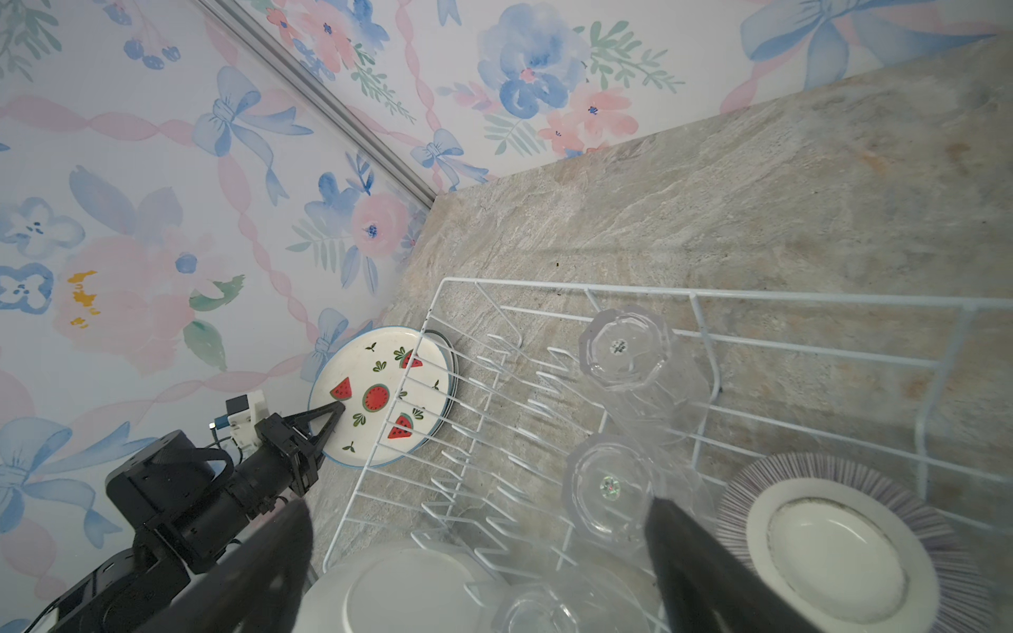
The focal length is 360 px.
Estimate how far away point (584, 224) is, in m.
0.490
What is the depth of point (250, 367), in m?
0.635
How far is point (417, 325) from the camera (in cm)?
66.4
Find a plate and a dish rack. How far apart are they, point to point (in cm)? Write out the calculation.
Plate: at (360, 374), depth ≈ 53.6 cm
Dish rack: at (873, 379), depth ≈ 24.9 cm
Gap across the image ≈ 45.7 cm
Depth gap = 53.6 − 24.9 = 28.7 cm
Distance = √(gap across the image² + depth gap²) = √(45.7² + 28.7²) = 54.0 cm
